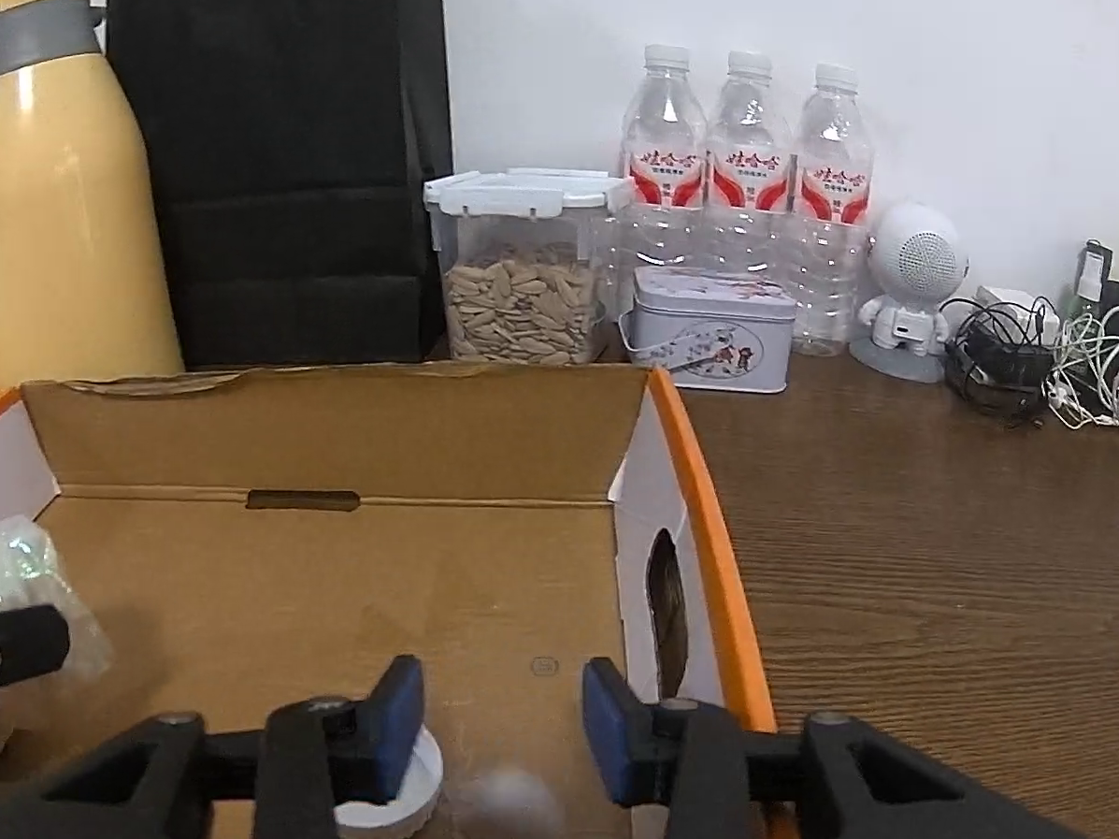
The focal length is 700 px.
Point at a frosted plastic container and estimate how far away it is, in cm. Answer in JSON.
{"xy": [521, 239], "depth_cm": 40.4}
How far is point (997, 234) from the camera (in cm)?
44.8
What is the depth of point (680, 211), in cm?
45.4
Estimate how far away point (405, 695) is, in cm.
11.4
